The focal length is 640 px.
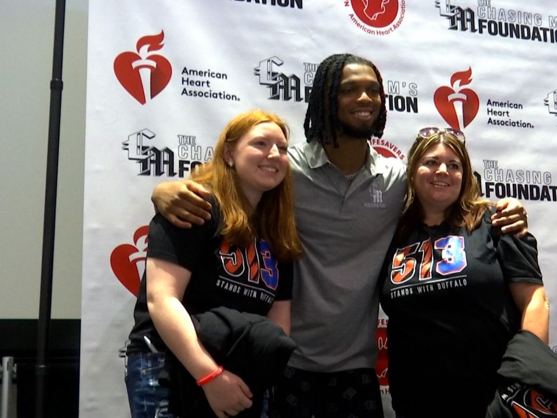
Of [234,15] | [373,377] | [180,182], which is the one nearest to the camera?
[180,182]

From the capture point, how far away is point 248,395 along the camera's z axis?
160cm

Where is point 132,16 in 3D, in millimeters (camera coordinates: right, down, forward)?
(-537, -710, 2408)

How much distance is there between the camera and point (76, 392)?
2.48m

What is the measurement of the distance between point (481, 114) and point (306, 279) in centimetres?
122

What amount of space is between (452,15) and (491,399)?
5.57 feet

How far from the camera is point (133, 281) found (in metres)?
2.32

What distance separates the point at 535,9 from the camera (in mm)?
2888

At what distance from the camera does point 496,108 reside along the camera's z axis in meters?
2.76

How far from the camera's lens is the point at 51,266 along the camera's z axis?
89.0 inches

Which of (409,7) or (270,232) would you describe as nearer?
(270,232)

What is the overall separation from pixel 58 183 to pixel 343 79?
47.1 inches

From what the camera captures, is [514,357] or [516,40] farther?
[516,40]

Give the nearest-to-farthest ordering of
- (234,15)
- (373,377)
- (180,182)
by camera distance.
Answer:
1. (180,182)
2. (373,377)
3. (234,15)

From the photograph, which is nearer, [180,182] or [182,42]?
[180,182]

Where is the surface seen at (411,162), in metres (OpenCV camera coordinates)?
(0.45, -0.15, 2.14)

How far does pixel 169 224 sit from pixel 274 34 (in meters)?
1.16

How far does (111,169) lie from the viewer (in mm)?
2331

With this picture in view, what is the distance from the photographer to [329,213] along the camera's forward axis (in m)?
2.08

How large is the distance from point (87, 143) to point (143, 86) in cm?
29

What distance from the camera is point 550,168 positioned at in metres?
2.79

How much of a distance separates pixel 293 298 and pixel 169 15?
117 centimetres

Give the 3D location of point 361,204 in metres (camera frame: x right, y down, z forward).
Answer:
(0.28, -0.01, 2.11)
